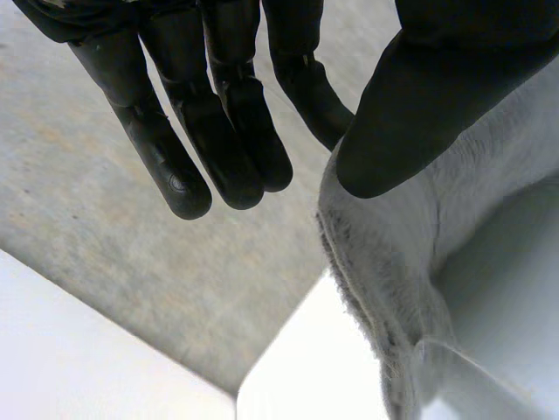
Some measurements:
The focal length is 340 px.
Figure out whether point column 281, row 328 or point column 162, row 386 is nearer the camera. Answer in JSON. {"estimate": "point column 162, row 386"}
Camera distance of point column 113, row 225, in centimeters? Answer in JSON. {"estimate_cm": 66.3}
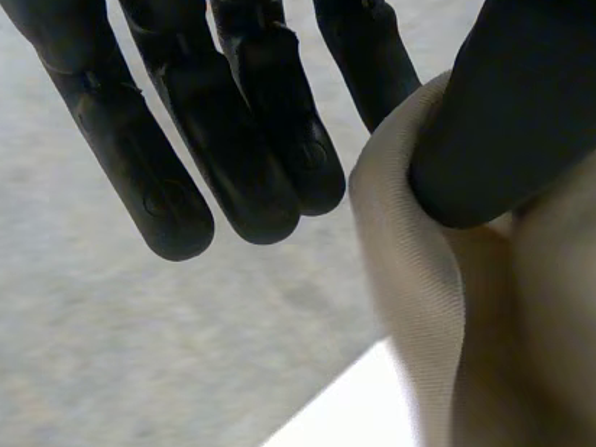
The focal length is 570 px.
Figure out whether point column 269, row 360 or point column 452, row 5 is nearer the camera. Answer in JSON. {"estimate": "point column 269, row 360"}
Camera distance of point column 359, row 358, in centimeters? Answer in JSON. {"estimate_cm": 70.0}
